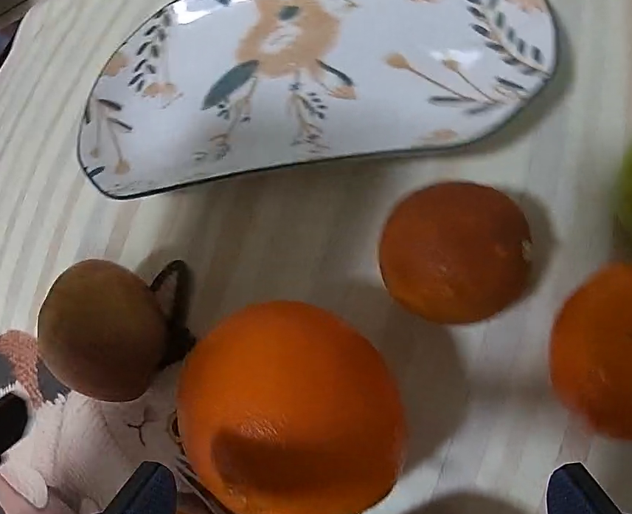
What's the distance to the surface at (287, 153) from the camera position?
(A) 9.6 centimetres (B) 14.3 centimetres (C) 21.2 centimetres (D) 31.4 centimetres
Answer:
C
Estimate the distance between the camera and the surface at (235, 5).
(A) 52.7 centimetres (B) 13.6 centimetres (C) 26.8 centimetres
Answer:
C
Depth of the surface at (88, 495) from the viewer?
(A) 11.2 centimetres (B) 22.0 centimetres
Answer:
B
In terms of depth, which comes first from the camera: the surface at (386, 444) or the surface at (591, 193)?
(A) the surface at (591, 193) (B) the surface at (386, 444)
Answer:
B
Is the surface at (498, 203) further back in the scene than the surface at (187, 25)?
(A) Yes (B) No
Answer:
B
